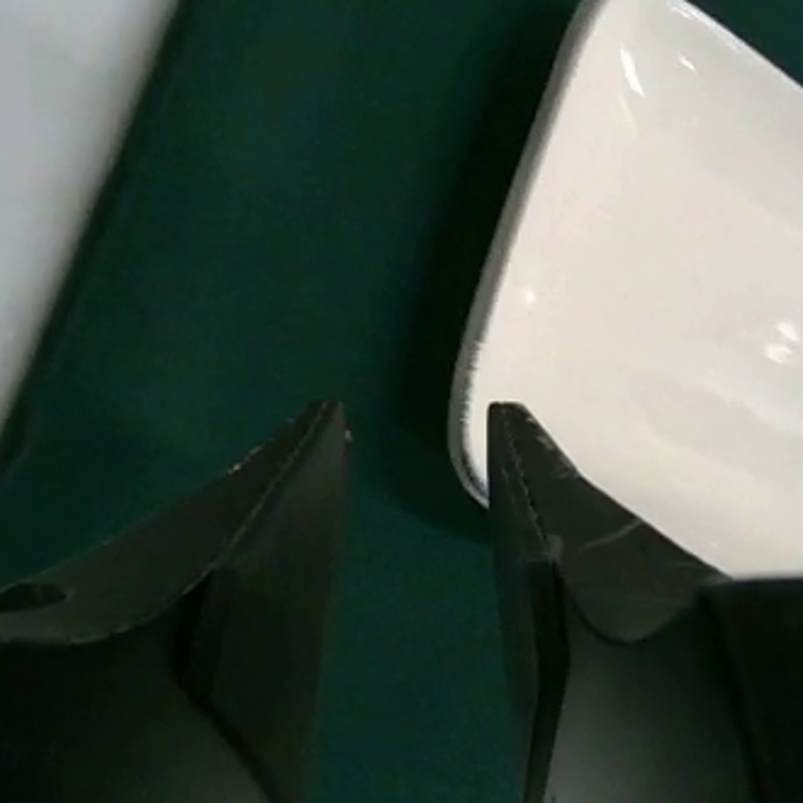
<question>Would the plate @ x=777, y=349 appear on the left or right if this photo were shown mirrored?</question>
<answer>left</answer>
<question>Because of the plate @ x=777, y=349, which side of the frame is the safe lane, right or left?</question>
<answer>left</answer>
